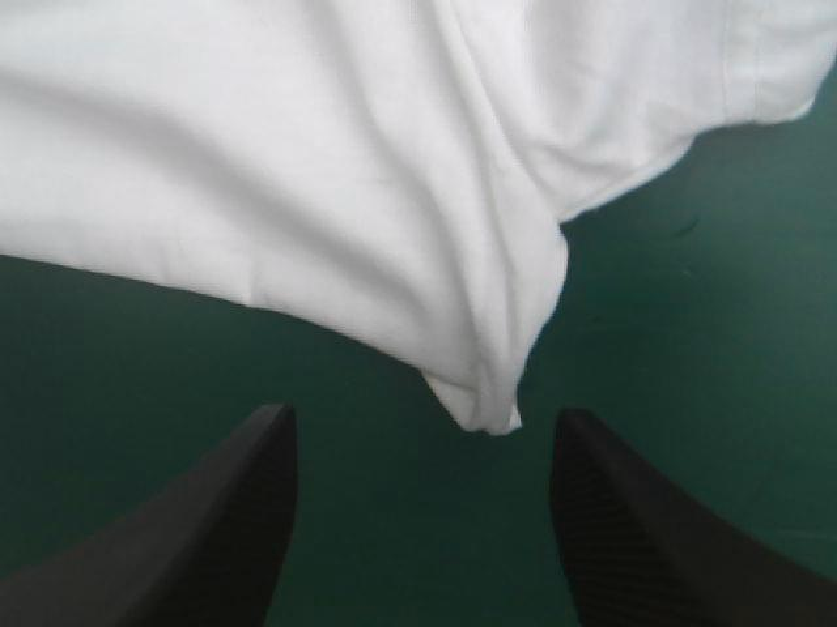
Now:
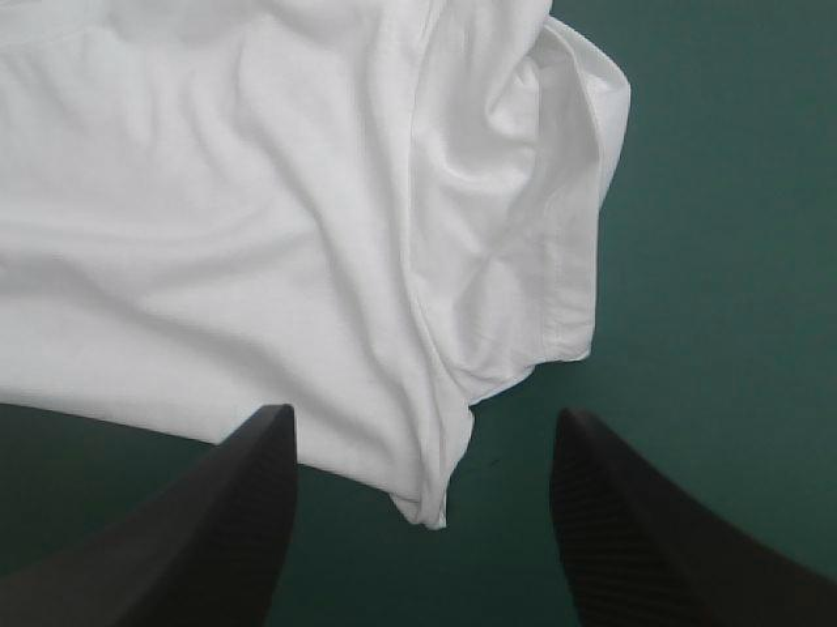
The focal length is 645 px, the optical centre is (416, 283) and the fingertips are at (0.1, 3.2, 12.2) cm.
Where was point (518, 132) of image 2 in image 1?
out of view
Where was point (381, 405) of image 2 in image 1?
[402, 226]
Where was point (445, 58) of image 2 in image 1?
out of view
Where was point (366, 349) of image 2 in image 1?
[373, 126]
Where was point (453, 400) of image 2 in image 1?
[529, 214]
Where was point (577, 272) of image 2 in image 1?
out of view
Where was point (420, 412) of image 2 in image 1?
[468, 239]
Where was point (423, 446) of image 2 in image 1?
[475, 301]
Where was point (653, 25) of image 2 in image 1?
out of view
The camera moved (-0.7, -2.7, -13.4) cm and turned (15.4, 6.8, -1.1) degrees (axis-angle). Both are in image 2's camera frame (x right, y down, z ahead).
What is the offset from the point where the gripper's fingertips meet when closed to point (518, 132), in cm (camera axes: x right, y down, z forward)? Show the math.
In image 1: out of view, so can't triangulate
Estimated depth ≈ 30.4 cm
Right of the camera = (x − centre x) × depth ÷ focal length = (518 − 416) × 30.4 ÷ 645 = 4.8 cm
Down from the camera = (y − centre y) × depth ÷ focal length = (132 − 283) × 30.4 ÷ 645 = -7.1 cm
From the fingertips = (right, down, depth) − fingertips = (4.8, -7.1, 30.4) − (0.1, 3.2, 12.2) = (4.7, -10.3, 18.2) cm
Between the fingers? no
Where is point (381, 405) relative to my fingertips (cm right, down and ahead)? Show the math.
In image 1: (402, 226)
Lens distortion: small
With the camera's turn undone = (402, 226) rotated by (-15.4, -6.8, 1.1) degrees = (323, 400)
Disparity in x = 323 − 381 = -58 px
Pixels from centre = 323 − 416 = -93 px
Depth = (focal length × move right − pixels from centre × move ahead) ÷ disparity = (645 × (-0.7) − (-93) × (-13.4)) ÷ (-58) = (-451.5 − 1246.2) ÷ (-58) = -1697.7 ÷ (-58) = 29.3 cm
Right of the camera = (x − centre x) × depth ÷ focal length = (381 − 416) × 29.3 ÷ 645 = -1.6 cm
Down from the camera = (y − centre y) × depth ÷ focal length = (405 − 283) × 29.3 ÷ 645 = 5.5 cm
From the fingertips = (right, down, depth) − fingertips = (-1.6, 5.5, 29.3) − (0.1, 3.2, 12.2) = (-1.7, 2.3, 17.1) cm
Between the fingers? no
